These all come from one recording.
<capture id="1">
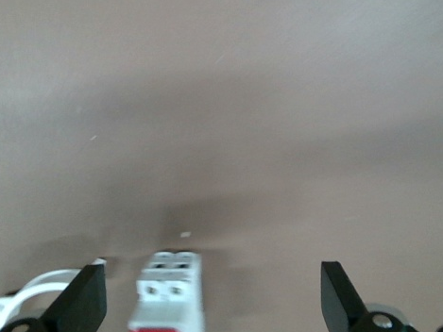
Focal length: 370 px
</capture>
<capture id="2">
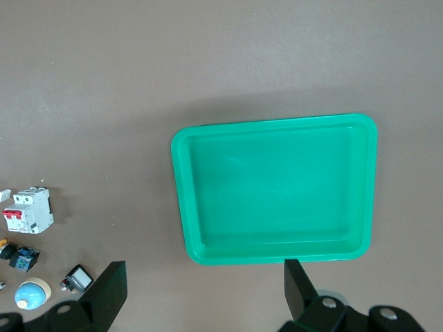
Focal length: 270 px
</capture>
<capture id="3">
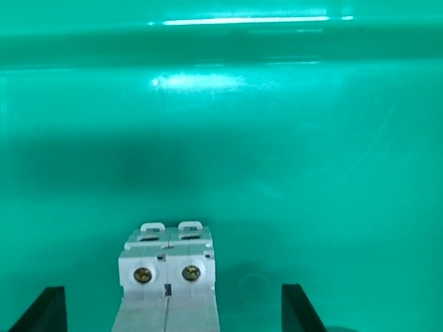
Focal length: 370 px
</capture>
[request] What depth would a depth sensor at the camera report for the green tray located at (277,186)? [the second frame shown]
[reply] 48.3 cm
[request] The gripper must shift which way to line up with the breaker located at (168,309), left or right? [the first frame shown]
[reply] Left
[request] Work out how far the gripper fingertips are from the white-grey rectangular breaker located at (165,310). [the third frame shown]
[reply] 3.1 cm
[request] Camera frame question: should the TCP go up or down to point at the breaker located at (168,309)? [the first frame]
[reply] Down
